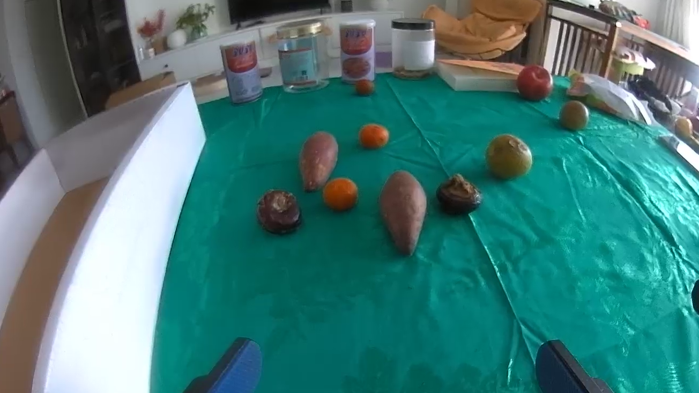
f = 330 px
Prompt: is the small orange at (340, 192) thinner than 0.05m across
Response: Yes.

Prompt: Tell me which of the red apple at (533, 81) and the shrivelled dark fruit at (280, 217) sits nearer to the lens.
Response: The shrivelled dark fruit.

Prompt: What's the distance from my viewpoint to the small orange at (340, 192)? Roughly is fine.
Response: Approximately 29cm.

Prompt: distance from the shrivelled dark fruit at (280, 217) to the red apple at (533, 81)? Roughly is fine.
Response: Approximately 48cm.

